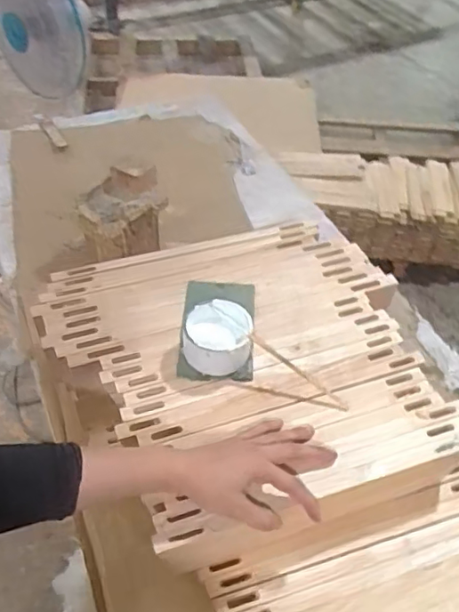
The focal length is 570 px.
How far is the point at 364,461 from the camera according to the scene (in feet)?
2.025

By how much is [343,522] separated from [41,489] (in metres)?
0.353

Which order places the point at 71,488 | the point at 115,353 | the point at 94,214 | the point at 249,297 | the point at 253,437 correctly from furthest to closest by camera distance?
the point at 94,214 > the point at 249,297 > the point at 115,353 > the point at 253,437 > the point at 71,488

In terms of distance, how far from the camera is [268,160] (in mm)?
1431

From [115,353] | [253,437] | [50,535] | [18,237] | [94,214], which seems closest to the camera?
[253,437]

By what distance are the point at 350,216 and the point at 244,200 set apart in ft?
2.817

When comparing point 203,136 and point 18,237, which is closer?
point 18,237

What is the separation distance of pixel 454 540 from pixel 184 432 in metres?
0.333

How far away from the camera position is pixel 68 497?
47.7 cm

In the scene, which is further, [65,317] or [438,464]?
[65,317]

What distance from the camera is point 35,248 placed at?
1207 millimetres

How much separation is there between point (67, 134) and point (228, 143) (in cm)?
44.2

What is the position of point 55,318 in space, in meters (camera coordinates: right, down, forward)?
(-0.233, 0.018, 0.752)

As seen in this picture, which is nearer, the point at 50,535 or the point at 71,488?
the point at 71,488

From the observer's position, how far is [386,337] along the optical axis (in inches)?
29.23

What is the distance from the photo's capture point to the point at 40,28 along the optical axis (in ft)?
6.727

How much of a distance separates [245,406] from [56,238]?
2.405 ft

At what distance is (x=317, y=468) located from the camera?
1.974 ft

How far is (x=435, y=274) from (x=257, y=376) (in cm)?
174.5

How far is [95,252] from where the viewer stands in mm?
1129

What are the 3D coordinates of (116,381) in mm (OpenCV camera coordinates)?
(-136, 91, 672)

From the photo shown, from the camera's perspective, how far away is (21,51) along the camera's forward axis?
2307mm

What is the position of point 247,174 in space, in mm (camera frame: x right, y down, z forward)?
(44, -322, 1411)
